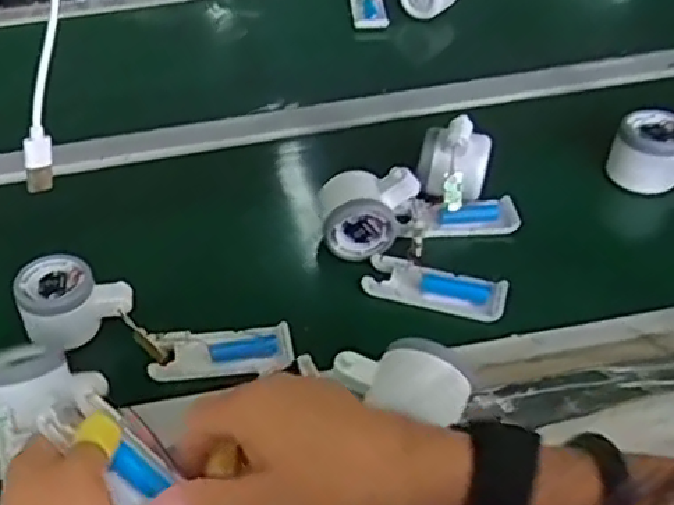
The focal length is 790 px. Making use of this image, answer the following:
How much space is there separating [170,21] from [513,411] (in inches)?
28.47

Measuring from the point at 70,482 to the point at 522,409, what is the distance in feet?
1.08

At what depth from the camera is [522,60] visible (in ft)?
5.49

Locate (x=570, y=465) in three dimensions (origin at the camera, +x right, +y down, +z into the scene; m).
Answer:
(0.097, 0.092, 0.361)

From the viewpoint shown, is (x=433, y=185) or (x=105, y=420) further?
(x=433, y=185)

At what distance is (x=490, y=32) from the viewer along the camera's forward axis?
1609 millimetres

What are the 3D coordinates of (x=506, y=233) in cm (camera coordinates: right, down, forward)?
(13.4, -1.5, 69.1)

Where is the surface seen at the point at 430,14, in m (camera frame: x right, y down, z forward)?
(0.101, -0.278, 0.961)

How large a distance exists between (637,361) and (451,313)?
0.418 feet

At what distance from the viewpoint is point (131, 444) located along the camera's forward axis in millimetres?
397

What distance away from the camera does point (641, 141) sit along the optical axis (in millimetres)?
717

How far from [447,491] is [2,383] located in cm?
28.6

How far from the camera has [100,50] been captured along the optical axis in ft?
3.27

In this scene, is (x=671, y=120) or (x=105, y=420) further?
(x=671, y=120)

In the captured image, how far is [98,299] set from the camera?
0.57 meters

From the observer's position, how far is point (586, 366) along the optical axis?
58.3 centimetres

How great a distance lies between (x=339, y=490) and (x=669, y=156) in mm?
484

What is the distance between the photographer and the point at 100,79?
1.00 m

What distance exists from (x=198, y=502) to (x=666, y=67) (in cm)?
77.3

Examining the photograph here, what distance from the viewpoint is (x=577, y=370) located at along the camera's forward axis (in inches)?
22.82
